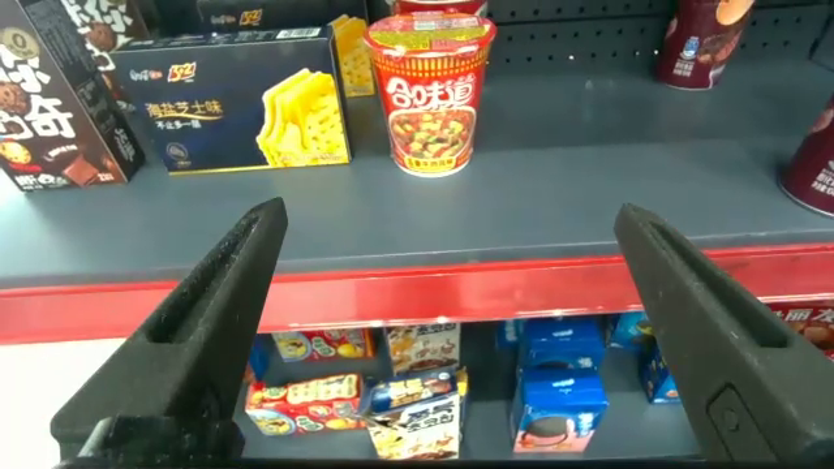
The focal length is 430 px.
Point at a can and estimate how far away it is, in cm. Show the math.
Position in the image: (708, 24)
Edge pixels: (668, 26), (733, 51)
Size in pixels = √((733 - 668)² + (51 - 26)²) = 70 px
Actual size ≈ 6.4 cm
Distance from the camera = focal length · actual size / size in pixels = 430 · 6.4 / 70 = 39.3 cm
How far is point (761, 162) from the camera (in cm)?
34.2
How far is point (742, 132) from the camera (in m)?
0.377
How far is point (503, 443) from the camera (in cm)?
55.3
